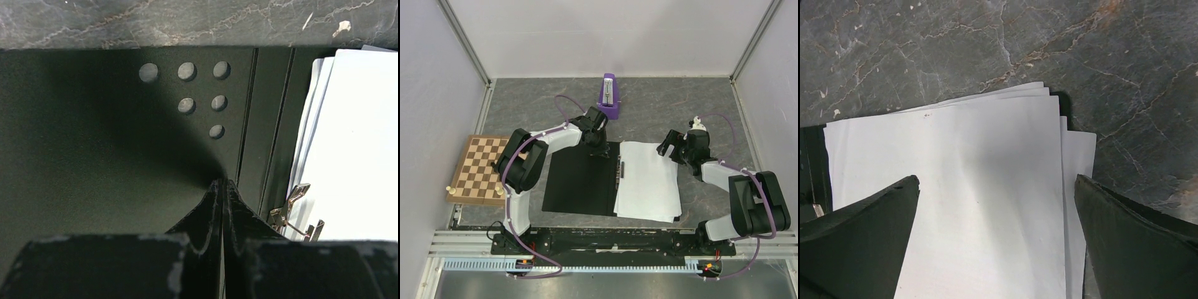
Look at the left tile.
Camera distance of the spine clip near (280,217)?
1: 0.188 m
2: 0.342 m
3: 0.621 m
1

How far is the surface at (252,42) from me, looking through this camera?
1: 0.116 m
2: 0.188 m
1

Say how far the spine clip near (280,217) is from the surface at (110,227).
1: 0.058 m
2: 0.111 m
2

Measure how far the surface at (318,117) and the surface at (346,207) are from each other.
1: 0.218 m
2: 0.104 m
2

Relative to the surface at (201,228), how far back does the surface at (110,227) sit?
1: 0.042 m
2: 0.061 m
2

